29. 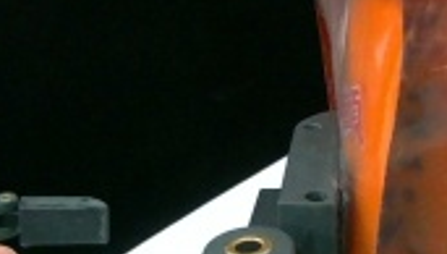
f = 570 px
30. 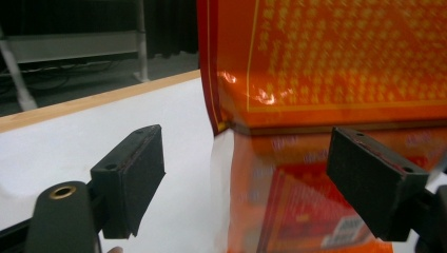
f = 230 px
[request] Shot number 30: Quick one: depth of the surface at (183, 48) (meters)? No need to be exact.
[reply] 2.37
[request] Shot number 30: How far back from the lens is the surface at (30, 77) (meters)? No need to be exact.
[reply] 1.58
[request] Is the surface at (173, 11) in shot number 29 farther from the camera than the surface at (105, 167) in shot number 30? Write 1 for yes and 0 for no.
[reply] 1
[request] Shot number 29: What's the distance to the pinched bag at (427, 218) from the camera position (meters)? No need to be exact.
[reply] 0.06
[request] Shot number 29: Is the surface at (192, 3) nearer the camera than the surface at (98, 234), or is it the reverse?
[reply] surface at (98, 234)
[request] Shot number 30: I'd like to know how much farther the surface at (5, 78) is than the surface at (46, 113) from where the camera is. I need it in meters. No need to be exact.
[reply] 1.04
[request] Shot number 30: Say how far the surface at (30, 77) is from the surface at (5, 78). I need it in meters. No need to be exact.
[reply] 0.18
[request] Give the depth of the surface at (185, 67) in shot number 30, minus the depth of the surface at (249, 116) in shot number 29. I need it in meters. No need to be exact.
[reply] 0.93
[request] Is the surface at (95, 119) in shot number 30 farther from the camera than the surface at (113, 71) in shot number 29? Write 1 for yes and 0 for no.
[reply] 0
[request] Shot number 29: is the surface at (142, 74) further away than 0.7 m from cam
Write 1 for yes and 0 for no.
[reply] 1
